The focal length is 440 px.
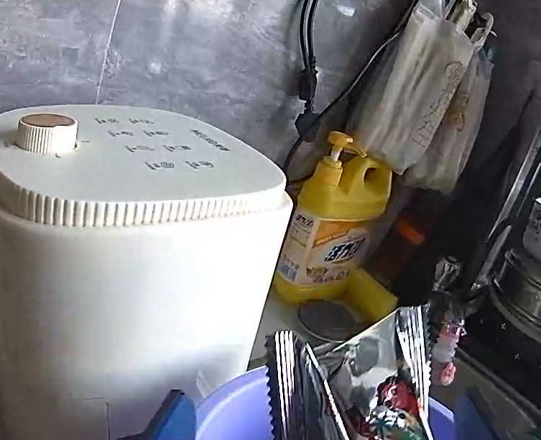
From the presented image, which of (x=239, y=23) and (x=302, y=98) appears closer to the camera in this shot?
(x=239, y=23)

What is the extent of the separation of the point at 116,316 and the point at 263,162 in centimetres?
14.6

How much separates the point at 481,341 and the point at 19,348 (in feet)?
2.048

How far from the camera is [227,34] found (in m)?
0.431

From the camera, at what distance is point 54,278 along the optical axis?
0.188 metres

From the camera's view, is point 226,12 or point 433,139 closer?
point 226,12

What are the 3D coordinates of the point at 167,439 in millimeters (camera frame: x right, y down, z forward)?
(-25, 50, 93)

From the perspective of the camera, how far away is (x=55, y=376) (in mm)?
209

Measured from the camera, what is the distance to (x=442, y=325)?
0.506 meters

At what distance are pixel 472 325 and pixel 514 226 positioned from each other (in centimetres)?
18.1

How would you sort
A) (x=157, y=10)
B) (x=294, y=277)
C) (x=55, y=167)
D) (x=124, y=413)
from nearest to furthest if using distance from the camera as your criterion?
(x=55, y=167), (x=124, y=413), (x=157, y=10), (x=294, y=277)

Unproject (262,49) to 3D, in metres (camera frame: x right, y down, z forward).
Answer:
(-0.012, -0.189, 0.467)

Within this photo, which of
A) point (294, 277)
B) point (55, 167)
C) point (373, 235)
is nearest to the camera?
point (55, 167)

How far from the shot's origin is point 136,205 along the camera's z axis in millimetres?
195

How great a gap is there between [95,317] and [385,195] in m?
0.487

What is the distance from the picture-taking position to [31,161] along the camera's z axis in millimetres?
207

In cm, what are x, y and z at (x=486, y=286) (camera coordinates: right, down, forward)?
(34.9, 10.1, 64.9)

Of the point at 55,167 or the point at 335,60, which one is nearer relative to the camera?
the point at 55,167

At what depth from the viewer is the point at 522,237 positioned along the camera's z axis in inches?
25.19

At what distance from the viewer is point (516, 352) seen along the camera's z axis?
560 mm

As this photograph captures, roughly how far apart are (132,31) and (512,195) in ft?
1.967

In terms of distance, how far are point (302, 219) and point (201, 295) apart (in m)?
0.337

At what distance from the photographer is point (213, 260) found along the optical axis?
236 mm
